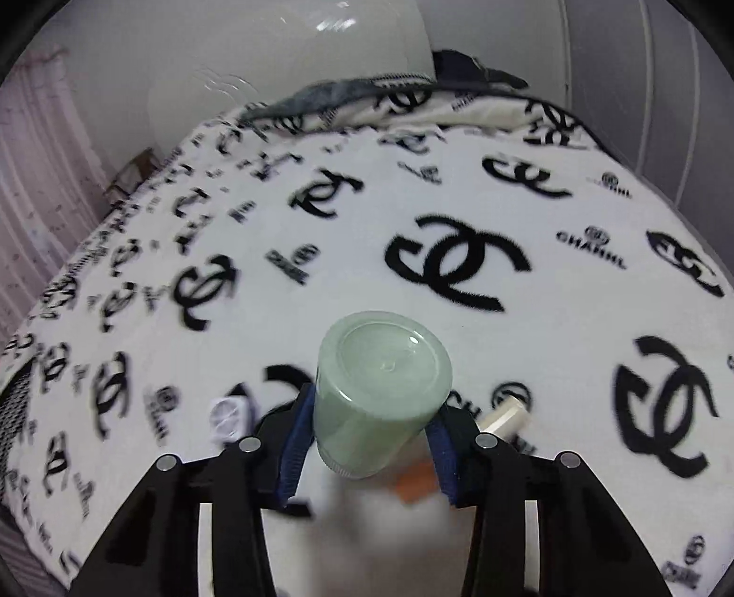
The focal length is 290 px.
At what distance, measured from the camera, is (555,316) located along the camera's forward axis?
171 millimetres

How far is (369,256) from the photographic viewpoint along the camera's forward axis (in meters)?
0.254

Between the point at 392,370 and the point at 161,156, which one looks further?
the point at 161,156

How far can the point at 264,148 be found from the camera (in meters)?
0.638

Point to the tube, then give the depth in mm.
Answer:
(504, 417), 138 mm

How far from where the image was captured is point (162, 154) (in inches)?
57.94

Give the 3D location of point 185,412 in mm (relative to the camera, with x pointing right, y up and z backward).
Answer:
(-152, -92, -194)

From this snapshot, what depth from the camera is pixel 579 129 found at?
0.347 meters

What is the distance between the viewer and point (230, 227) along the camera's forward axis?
363 mm

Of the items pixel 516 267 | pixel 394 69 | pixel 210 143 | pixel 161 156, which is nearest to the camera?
pixel 516 267

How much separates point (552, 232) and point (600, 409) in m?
0.161

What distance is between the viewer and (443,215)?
0.267 m

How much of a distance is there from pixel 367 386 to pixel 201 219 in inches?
19.53

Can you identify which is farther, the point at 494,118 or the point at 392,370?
the point at 494,118

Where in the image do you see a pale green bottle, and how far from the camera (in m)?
(381, 391), 0.086 m

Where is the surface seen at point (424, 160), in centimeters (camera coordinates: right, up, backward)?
(7.6, 18.8, -35.7)

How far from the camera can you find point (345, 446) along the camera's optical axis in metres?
0.091

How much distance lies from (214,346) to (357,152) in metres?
0.348

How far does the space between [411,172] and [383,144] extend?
0.126 m
